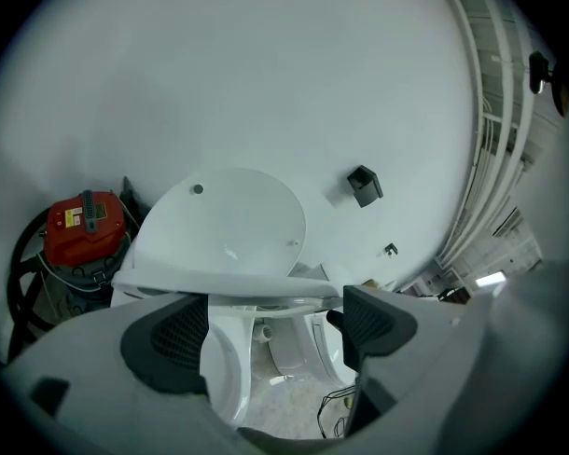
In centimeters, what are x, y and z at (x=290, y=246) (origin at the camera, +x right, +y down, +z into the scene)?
(1.6, 5.0, 36.5)

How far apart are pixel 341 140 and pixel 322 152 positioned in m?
0.104

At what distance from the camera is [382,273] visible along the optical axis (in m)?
2.098

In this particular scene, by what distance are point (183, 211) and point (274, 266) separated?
0.860 ft

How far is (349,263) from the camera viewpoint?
1.354 metres

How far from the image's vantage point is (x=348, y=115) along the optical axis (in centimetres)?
44.4

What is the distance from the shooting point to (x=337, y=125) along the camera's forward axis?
0.468 m

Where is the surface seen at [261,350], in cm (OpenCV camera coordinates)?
(-15.2, 86.0, 80.3)

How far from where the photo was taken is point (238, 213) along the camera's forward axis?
262 mm

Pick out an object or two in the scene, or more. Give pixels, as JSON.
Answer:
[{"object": "seat", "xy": [231, 284]}]

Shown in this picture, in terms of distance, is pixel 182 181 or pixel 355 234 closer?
pixel 182 181

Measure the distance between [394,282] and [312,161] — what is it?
162.68 inches

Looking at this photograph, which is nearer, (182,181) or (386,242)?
(182,181)

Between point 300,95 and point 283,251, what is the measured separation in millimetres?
521

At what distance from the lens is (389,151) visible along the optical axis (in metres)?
0.591

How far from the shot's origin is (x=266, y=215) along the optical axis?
290 mm

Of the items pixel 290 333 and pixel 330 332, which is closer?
pixel 330 332

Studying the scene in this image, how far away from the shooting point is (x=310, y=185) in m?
0.635
